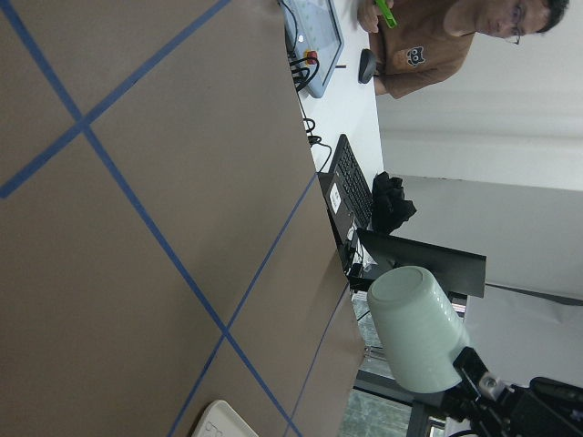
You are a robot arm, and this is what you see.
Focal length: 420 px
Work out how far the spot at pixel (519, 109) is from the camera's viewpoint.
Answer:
235.1 centimeters
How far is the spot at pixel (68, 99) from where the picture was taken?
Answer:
39.6 centimeters
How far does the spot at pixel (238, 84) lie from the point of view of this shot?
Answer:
62.0 centimeters
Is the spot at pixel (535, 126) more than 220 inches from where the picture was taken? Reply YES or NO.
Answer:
NO
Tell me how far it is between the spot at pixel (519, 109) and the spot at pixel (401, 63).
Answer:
119.6 centimeters
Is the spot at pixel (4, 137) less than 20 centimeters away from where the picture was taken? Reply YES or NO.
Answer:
NO
